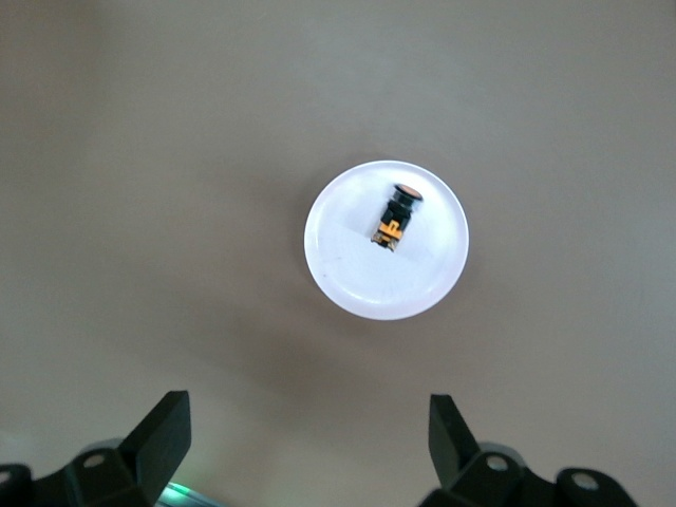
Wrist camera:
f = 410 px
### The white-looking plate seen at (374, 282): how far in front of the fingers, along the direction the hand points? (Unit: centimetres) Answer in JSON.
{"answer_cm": 32.9}

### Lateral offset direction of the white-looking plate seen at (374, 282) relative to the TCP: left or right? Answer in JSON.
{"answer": "right"}

